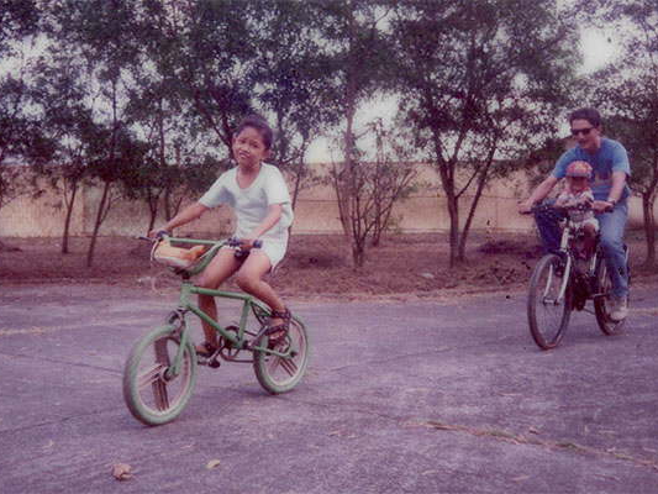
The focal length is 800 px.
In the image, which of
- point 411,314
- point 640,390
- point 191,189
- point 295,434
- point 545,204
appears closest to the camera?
point 295,434

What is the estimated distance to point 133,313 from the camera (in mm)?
9605

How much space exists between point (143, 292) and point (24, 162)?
5201 millimetres

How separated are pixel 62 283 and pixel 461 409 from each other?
1081 cm

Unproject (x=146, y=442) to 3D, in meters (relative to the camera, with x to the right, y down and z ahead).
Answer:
(-0.88, 0.94, 3.86)

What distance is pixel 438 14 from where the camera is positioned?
45.0 feet

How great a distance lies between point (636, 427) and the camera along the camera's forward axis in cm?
406

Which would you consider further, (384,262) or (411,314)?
(384,262)

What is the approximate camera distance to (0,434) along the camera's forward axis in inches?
159

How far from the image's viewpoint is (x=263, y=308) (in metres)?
4.91

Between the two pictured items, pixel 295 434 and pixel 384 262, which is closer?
pixel 295 434

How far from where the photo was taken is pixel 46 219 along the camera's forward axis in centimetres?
3021

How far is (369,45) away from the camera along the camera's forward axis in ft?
43.0

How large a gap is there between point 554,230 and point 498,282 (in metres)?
6.88

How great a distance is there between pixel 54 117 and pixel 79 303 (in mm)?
6076

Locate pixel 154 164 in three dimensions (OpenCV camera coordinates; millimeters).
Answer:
(-3578, -1688, 16481)

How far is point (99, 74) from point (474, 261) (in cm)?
858

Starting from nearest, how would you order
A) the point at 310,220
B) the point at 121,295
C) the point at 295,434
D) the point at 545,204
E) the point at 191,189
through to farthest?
the point at 295,434
the point at 545,204
the point at 121,295
the point at 191,189
the point at 310,220

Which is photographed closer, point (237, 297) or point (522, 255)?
point (237, 297)

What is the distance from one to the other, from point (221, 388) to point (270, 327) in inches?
24.9

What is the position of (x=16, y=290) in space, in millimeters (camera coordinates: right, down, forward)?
(-4920, 690, 12587)

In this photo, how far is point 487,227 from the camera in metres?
27.9

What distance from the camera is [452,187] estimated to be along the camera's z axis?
15.2 meters
